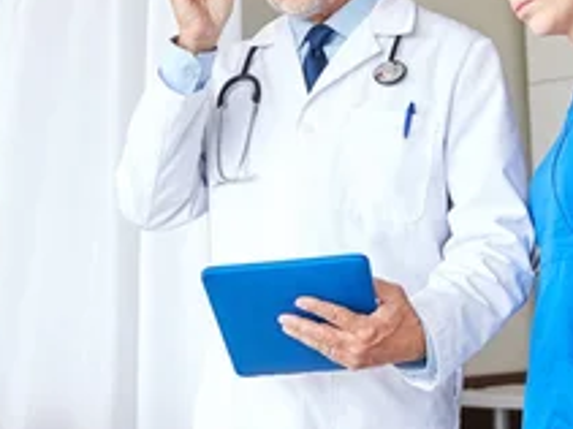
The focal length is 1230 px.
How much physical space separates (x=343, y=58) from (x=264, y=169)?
0.18m

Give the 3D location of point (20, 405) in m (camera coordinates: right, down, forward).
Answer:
(-0.51, 0.36, 2.33)

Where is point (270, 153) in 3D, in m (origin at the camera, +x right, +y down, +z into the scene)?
(-0.02, -0.08, 1.61)

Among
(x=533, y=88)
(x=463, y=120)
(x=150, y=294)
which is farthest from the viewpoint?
(x=533, y=88)

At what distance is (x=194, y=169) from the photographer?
1.68 meters

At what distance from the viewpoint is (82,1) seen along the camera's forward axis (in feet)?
7.83

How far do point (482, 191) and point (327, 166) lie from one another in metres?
0.20

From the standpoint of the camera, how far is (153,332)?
84.5 inches

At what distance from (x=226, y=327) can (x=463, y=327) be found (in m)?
0.26

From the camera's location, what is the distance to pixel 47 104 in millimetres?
2410

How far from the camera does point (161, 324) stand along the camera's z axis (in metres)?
2.15

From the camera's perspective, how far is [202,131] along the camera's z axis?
1667 millimetres

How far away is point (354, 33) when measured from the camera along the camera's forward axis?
1604 mm

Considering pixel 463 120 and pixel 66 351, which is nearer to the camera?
pixel 463 120

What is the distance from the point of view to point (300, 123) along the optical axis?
1591 millimetres

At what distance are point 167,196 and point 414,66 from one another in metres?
0.38

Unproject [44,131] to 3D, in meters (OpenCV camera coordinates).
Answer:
(-0.48, -0.16, 2.40)

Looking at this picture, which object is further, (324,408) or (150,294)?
(150,294)

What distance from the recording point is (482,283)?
55.0 inches

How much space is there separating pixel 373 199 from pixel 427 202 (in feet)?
0.22

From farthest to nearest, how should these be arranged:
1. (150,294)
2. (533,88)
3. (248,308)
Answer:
(533,88)
(150,294)
(248,308)

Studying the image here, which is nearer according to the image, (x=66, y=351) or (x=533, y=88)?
(x=66, y=351)

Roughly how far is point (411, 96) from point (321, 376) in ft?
1.21
